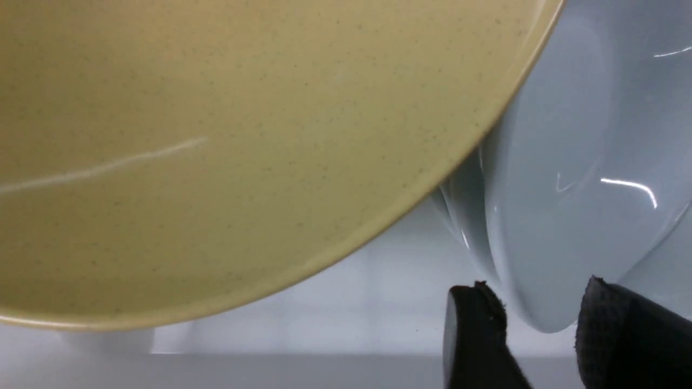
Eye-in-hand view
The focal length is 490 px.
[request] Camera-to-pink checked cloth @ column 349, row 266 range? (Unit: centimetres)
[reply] Not in view
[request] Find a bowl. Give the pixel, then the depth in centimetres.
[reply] column 243, row 152, 15.7 centimetres
